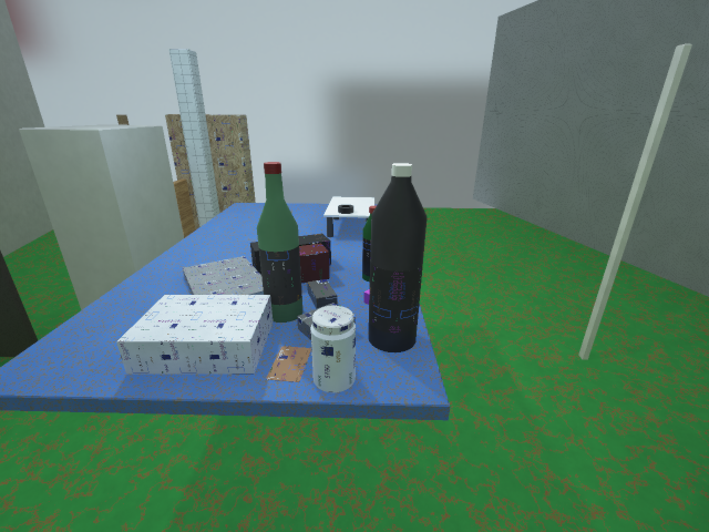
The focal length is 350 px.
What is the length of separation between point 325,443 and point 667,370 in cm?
189.3

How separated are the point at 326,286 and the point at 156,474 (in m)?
1.176

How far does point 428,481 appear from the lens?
133.8 centimetres

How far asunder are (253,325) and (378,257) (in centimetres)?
23.2

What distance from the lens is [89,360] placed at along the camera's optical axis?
0.588m

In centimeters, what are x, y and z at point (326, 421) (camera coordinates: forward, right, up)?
(159.4, -12.7, -70.2)

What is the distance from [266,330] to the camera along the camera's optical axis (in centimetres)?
64.3

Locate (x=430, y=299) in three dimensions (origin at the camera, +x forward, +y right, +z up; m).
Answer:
(2.644, 0.568, -0.253)

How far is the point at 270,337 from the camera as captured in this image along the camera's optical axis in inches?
25.69

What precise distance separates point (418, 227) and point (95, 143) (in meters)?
1.453

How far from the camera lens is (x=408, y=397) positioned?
517 mm

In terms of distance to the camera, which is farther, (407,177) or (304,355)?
(304,355)

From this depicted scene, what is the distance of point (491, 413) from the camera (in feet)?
5.386

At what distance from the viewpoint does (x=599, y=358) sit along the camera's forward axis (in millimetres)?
2021

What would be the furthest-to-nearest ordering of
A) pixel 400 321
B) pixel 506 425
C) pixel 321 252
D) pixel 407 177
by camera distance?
pixel 506 425 → pixel 321 252 → pixel 400 321 → pixel 407 177

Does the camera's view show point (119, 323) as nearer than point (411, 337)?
No

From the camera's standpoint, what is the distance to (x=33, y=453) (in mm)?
1434
